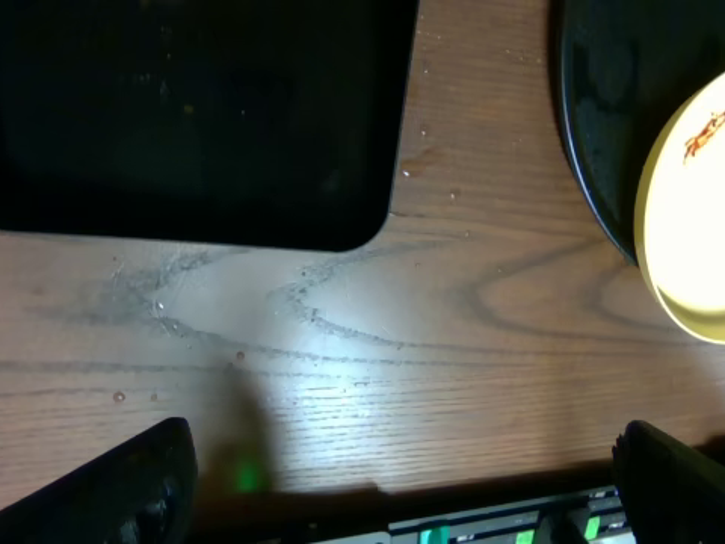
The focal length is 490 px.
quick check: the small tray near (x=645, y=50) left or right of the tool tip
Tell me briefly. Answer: Right!
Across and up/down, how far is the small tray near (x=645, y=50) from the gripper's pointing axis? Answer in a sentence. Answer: It's 5.6 inches right and 2.5 inches up in the gripper's frame.
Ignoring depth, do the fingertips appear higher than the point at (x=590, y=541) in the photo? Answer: Yes.
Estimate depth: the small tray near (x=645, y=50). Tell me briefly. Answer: That's 11.5 inches.
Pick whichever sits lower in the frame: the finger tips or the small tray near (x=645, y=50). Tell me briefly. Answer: The finger tips are lower in the frame.
